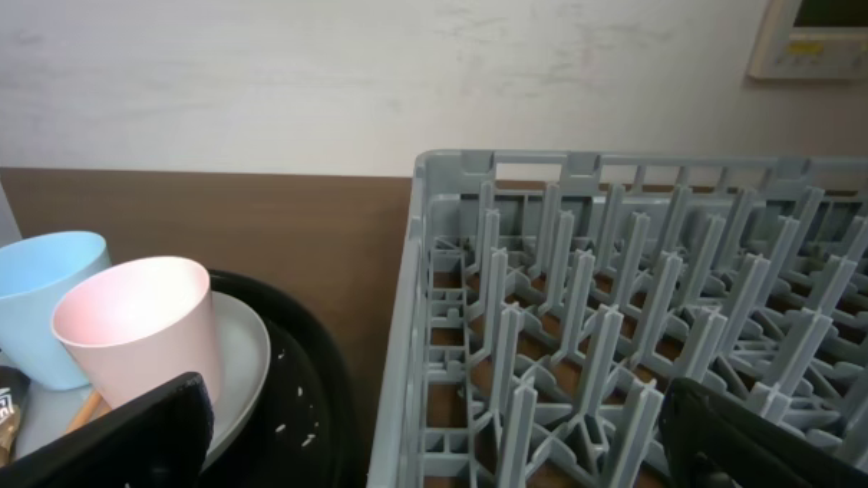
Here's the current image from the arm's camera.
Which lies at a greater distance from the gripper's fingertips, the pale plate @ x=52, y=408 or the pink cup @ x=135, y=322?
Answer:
pale plate
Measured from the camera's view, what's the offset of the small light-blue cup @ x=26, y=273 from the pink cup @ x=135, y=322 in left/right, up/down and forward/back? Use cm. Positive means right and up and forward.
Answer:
(-8.4, 2.8, 1.9)
